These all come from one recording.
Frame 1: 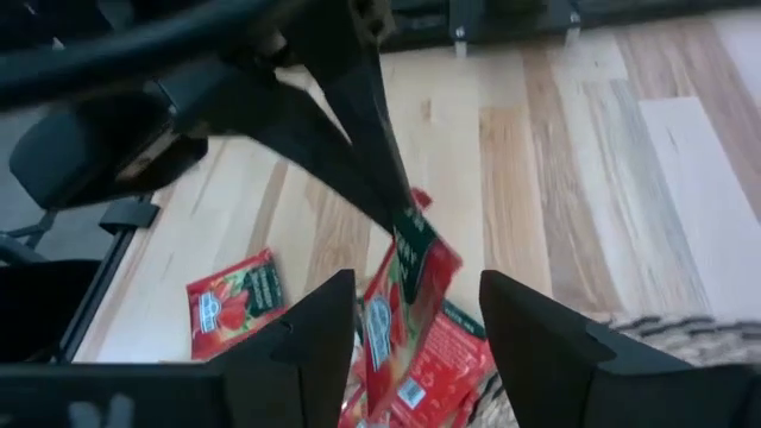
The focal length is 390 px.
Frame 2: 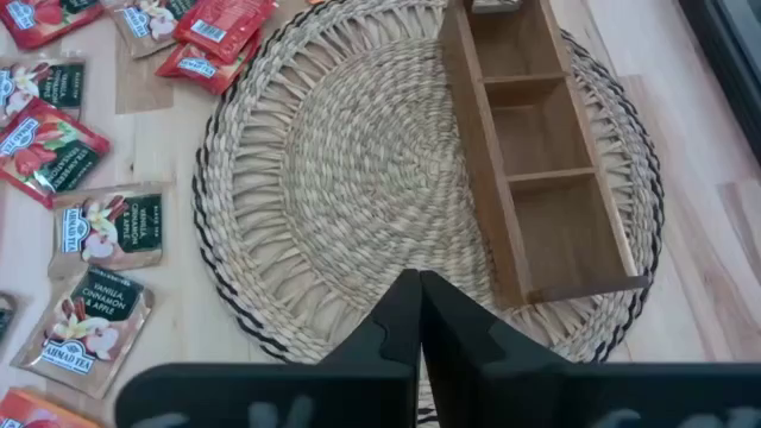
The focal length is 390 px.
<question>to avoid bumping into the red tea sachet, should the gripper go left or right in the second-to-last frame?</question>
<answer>right</answer>
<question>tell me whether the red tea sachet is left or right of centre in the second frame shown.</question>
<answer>left</answer>
